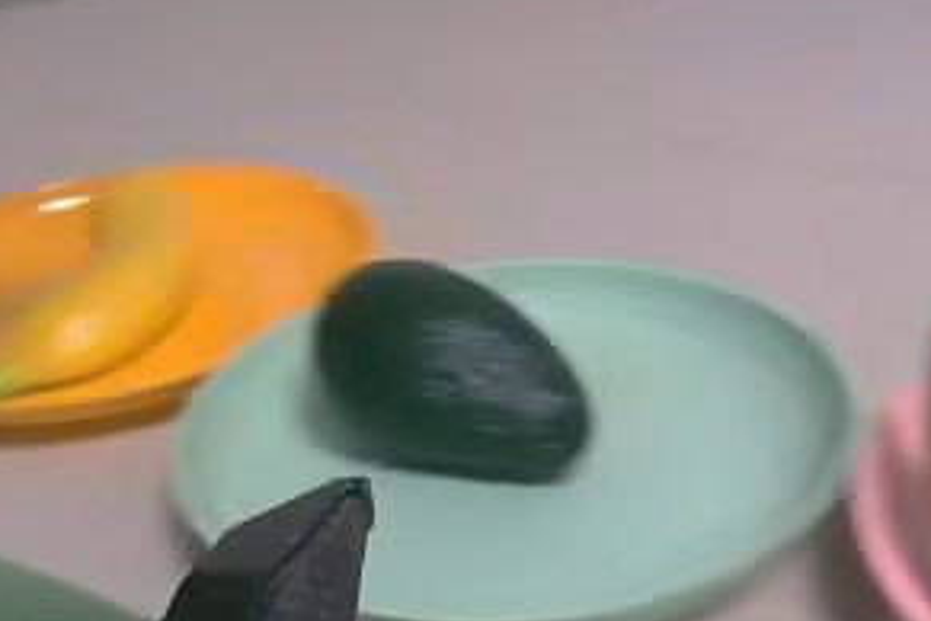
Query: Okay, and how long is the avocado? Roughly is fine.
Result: 8 cm.
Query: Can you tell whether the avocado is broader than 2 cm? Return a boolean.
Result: True
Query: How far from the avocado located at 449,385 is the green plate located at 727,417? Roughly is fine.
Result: 9 cm.
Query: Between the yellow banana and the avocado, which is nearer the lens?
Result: The avocado.
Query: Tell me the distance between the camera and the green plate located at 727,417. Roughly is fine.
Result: 38 cm.
